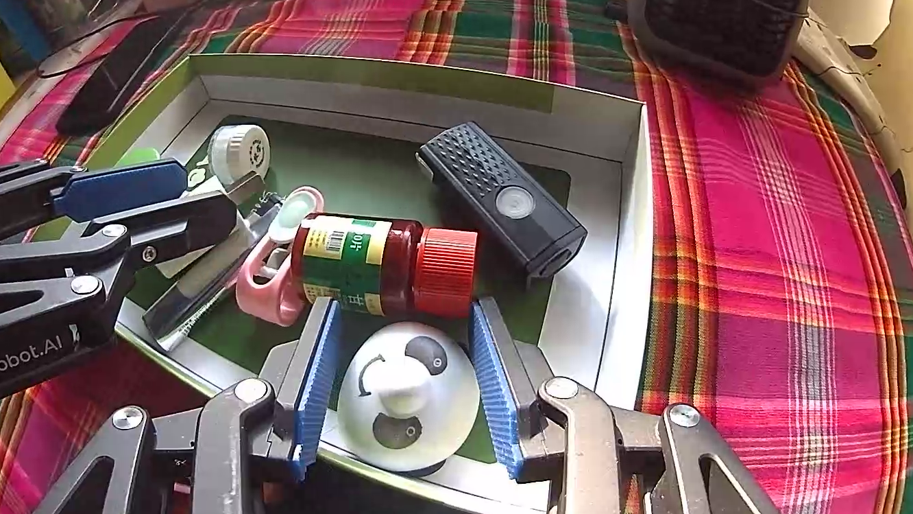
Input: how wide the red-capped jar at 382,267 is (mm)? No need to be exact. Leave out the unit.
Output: 29
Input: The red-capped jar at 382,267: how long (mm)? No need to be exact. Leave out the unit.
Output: 56
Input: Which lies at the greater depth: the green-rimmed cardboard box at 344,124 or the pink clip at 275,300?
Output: green-rimmed cardboard box
